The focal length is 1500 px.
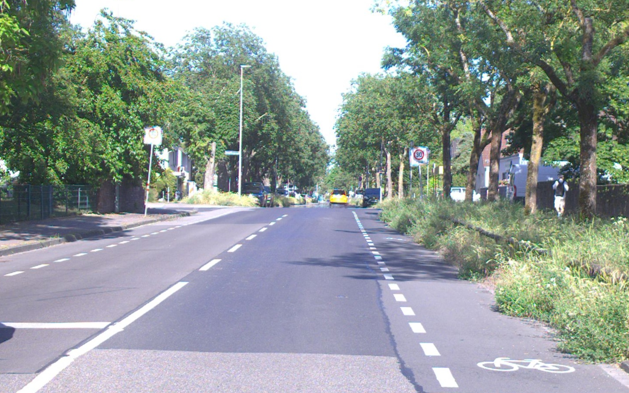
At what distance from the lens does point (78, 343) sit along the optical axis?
12.7 metres

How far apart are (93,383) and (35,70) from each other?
22.7 m

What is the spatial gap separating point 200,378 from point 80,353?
156 centimetres

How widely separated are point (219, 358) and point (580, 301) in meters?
4.39

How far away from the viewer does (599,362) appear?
1227 cm

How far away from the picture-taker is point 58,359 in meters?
11.5

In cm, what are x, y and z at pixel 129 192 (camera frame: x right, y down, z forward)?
(-740, -17, 6018)

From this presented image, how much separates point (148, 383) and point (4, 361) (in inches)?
54.9

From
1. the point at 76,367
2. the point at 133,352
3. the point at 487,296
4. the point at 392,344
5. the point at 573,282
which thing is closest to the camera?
the point at 76,367

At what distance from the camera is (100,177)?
56.8 m

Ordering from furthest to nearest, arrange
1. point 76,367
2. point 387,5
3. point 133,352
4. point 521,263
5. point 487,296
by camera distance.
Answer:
point 387,5
point 521,263
point 487,296
point 133,352
point 76,367

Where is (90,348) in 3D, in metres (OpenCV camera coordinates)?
(-1.82, 1.23, 12.27)

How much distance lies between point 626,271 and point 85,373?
5.26 m

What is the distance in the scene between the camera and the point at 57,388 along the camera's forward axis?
10252 millimetres

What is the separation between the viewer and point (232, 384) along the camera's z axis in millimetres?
10628

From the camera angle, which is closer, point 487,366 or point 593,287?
point 487,366

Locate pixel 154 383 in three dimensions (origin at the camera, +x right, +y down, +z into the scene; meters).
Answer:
(-1.11, 1.28, 10.42)

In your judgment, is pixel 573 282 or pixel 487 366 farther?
pixel 573 282

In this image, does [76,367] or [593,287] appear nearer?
[76,367]

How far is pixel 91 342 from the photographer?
12905mm

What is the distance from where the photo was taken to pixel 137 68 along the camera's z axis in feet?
181

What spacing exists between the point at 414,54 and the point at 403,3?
11.1m

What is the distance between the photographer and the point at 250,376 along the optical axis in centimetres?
1080
